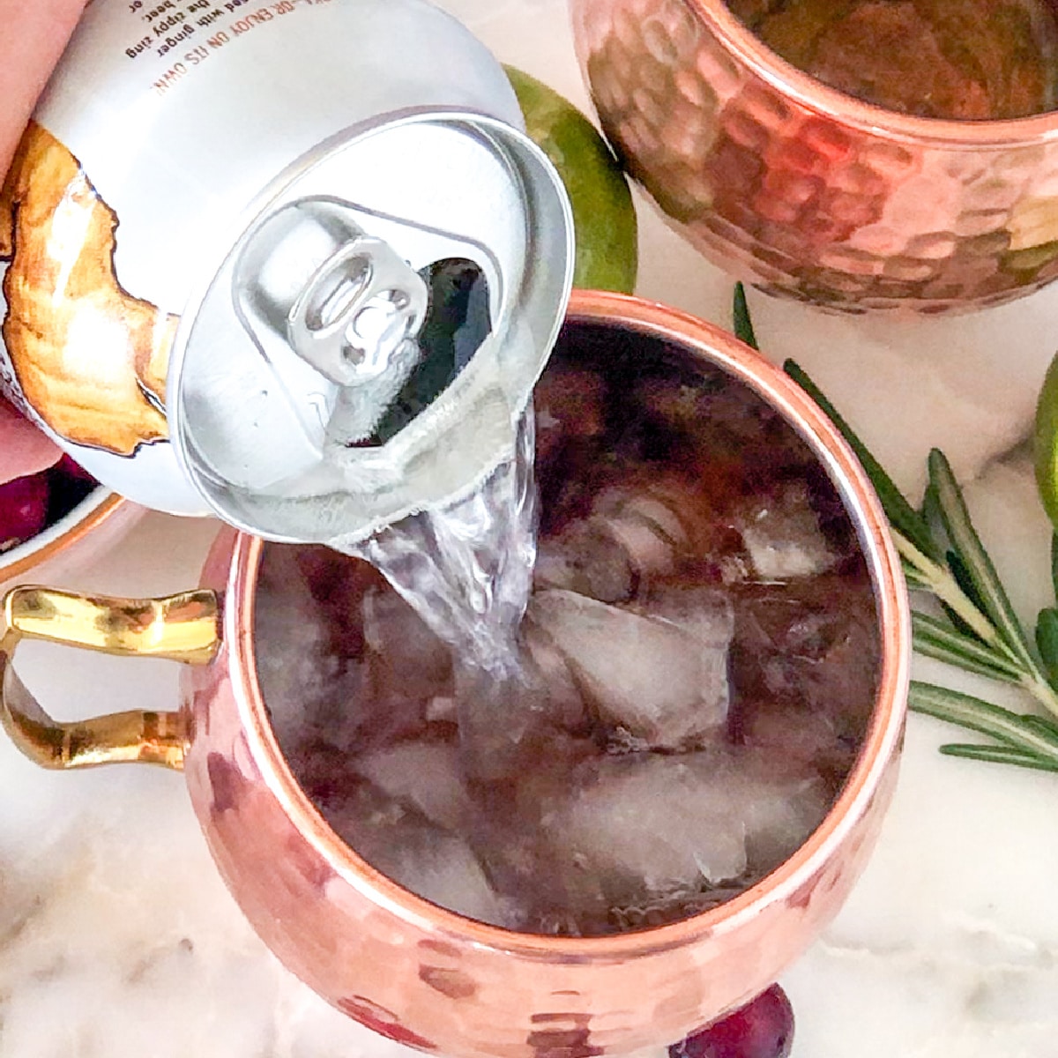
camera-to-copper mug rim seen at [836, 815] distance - 24.9 cm
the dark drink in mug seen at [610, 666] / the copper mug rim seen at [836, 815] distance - 5.8 cm
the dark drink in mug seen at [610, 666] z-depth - 30.0 cm
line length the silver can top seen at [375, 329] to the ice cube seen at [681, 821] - 7.9 cm
